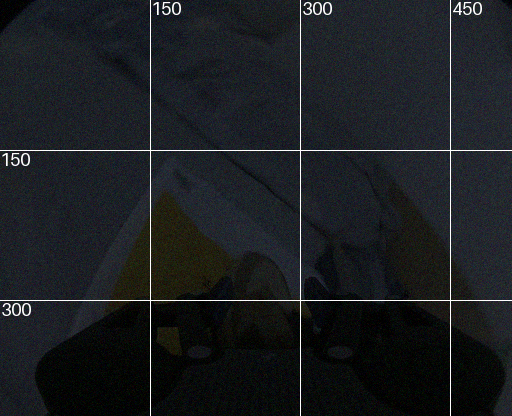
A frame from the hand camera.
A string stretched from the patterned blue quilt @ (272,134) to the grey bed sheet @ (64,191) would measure 0.64 m.
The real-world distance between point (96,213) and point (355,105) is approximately 1.42 m.
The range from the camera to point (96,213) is 0.16 m.
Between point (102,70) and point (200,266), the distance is 0.35 m.
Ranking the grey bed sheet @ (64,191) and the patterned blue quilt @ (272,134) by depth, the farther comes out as the patterned blue quilt.
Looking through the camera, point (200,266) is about 0.23 m away.
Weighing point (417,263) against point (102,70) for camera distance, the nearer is point (102,70).
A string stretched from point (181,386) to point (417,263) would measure 1.17 m.
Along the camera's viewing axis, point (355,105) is 1.22 m out.
